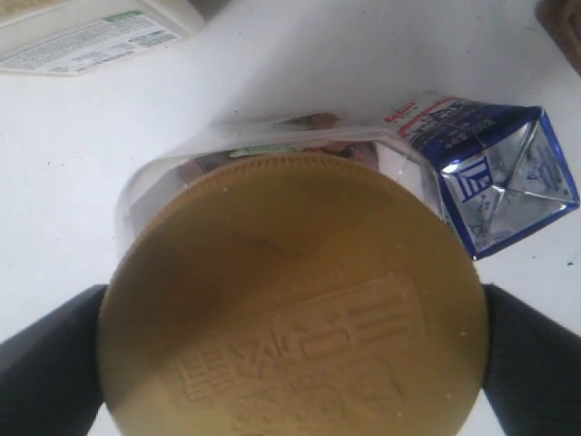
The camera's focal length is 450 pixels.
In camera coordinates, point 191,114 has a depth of 24.5cm.
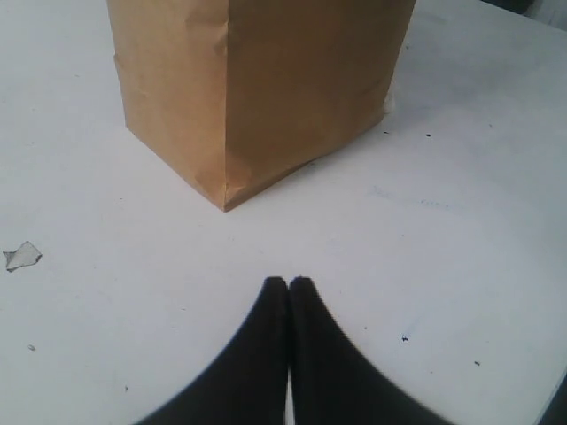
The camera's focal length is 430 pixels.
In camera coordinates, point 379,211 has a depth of 34.5cm.
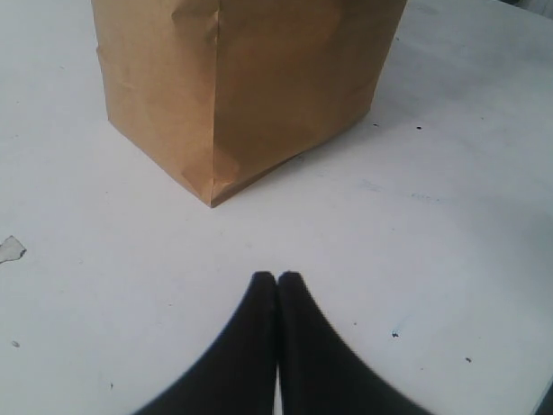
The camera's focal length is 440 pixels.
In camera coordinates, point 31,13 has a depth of 48.2cm.
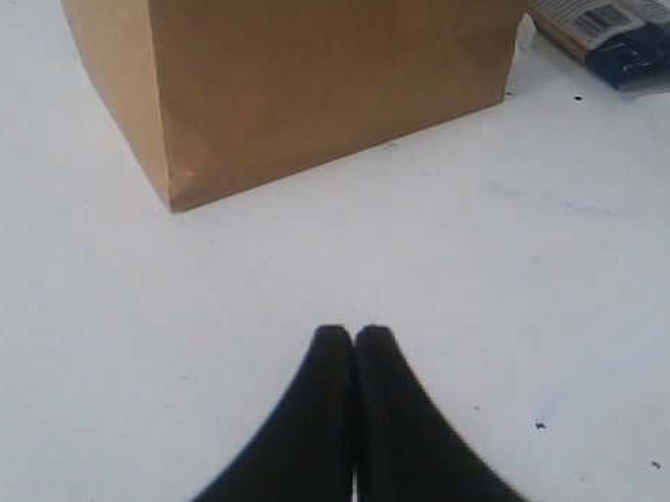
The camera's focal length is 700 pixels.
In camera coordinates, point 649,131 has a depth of 40.8cm.
